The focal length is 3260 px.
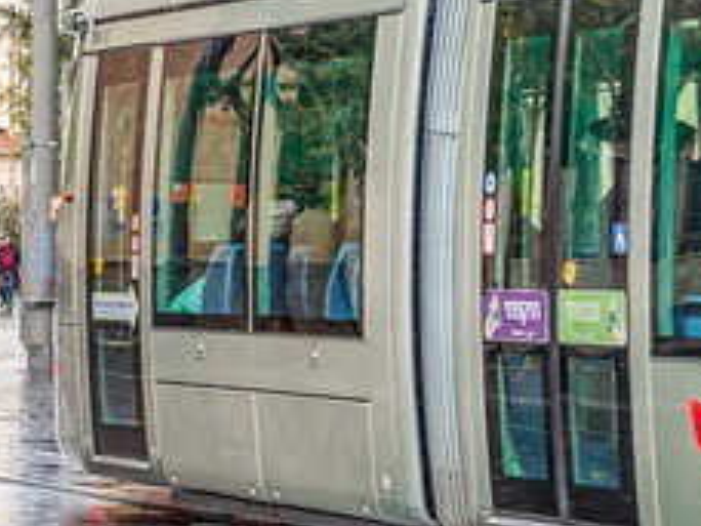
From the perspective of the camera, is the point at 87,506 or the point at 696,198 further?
the point at 87,506

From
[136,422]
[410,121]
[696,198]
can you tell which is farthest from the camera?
[136,422]

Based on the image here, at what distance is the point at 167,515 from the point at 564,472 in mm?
5798

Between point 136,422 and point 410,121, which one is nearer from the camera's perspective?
point 410,121

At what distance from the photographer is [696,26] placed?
12.6 metres

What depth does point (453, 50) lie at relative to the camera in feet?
47.6

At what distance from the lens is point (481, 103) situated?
558 inches

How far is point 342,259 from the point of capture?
1525 centimetres

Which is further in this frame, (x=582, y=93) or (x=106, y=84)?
(x=106, y=84)

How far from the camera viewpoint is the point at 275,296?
15.9 m

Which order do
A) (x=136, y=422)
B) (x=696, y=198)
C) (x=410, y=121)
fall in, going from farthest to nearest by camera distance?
(x=136, y=422)
(x=410, y=121)
(x=696, y=198)

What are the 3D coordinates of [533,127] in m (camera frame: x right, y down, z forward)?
(0.77, -0.57, 13.76)

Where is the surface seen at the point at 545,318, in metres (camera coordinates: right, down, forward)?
(0.81, 0.23, 13.51)

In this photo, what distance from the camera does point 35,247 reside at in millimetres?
34719

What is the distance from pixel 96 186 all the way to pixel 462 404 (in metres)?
4.20

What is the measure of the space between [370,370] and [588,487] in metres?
1.94

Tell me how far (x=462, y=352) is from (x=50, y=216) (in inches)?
831

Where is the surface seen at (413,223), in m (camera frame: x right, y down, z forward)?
(0.28, -0.18, 14.67)

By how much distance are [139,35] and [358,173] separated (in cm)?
274

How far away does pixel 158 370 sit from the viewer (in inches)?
679

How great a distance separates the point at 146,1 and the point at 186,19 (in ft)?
1.96

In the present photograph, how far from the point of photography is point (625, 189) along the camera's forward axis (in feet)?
42.4

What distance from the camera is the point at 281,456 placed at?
15978mm
